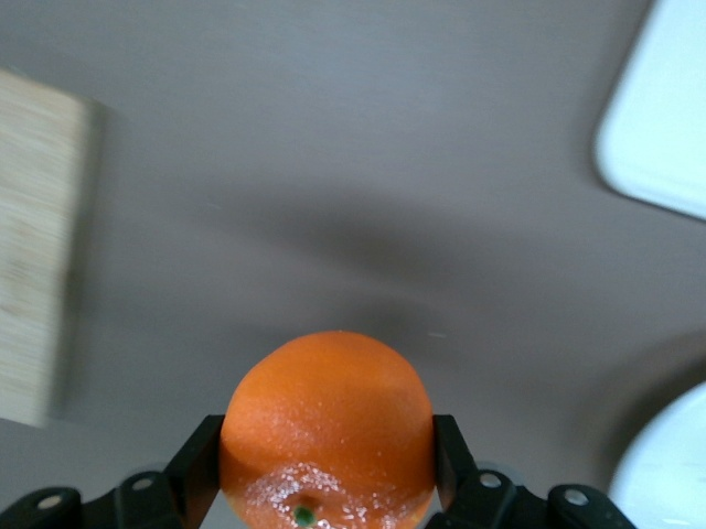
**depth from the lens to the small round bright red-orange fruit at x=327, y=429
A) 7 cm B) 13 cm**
B

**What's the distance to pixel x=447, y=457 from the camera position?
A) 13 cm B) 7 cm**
A

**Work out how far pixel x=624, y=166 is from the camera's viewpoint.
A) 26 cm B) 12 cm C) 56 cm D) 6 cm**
A

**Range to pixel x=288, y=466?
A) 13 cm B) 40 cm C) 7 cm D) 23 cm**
A

